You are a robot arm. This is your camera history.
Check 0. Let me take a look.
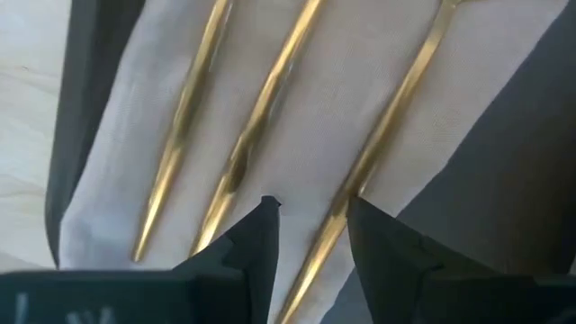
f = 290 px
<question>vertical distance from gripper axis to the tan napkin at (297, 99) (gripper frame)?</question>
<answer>up 4.0 centimetres</answer>
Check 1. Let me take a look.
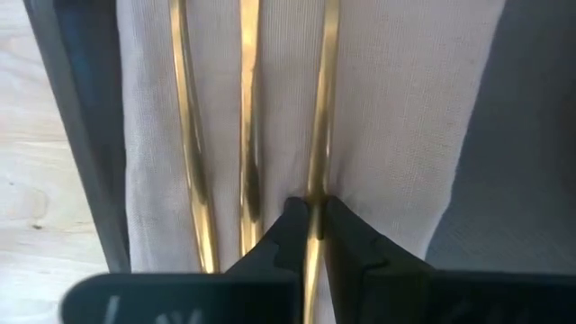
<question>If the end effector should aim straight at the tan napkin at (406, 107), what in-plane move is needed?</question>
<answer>right 2.8 centimetres and up 3.9 centimetres</answer>
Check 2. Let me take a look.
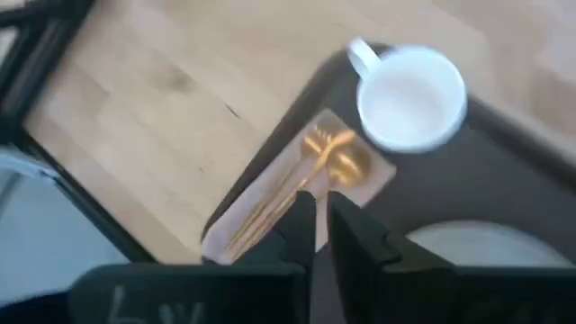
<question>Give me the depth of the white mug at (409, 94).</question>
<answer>25.2 centimetres</answer>
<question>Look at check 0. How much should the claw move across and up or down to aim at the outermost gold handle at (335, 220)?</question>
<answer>right 0.8 centimetres and down 0.6 centimetres</answer>
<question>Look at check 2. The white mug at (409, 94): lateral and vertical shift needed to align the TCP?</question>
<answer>right 9.5 centimetres and up 2.2 centimetres</answer>
